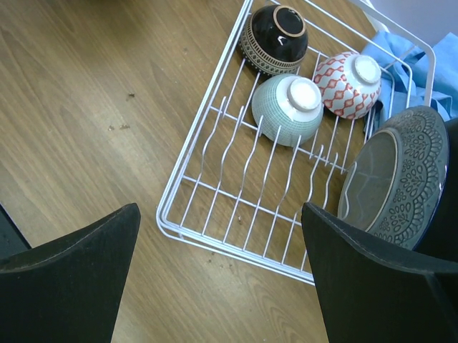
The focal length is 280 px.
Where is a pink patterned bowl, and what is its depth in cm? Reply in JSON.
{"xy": [347, 78], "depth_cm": 42.8}
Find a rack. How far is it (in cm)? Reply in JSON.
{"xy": [239, 187], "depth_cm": 40.8}
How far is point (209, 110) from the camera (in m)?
0.42
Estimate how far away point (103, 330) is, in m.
0.11
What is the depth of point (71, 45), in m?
0.37
